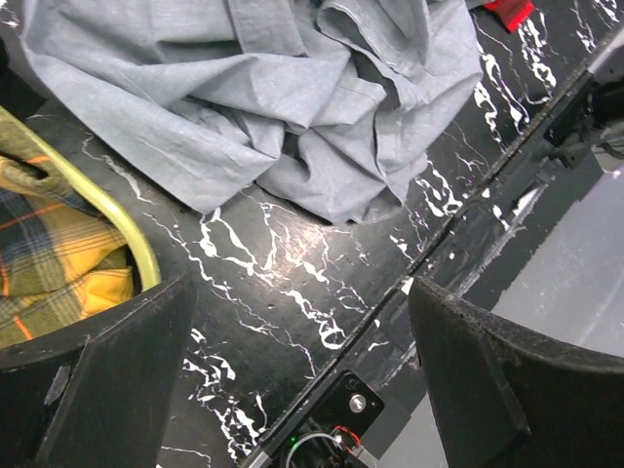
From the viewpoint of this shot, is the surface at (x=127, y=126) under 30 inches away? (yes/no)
yes
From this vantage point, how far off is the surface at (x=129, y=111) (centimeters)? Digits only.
27.7
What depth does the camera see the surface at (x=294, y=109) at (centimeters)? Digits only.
32.3
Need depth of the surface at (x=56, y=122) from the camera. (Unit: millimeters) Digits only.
342
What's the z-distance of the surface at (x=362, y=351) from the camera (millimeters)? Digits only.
444
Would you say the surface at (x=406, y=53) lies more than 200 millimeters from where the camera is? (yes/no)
yes
